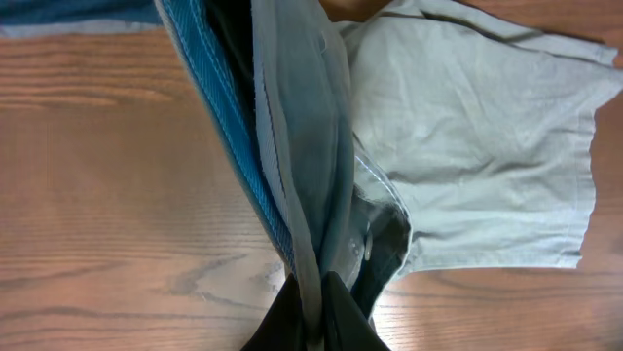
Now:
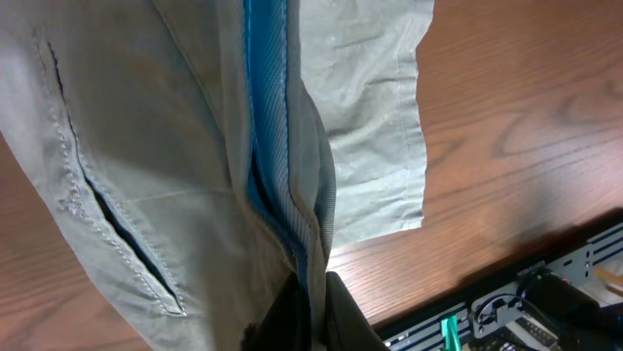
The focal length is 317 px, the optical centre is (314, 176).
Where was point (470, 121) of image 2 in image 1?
[598, 211]
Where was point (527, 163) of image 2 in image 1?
out of view
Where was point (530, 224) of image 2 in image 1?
out of view
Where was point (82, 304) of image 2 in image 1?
[244, 265]
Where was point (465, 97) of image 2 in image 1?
[597, 189]
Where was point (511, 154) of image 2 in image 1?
out of view
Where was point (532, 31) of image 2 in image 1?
out of view
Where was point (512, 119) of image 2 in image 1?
out of view
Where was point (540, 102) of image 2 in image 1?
out of view
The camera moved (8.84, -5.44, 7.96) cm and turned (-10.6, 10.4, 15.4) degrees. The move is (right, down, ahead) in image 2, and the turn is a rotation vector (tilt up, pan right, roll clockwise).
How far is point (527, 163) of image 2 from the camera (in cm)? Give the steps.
Match in image 1: out of view, so can't triangulate
Depth: about 39.2 cm
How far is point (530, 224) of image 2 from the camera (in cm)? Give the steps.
Match in image 1: out of view, so can't triangulate
Depth: about 42.7 cm
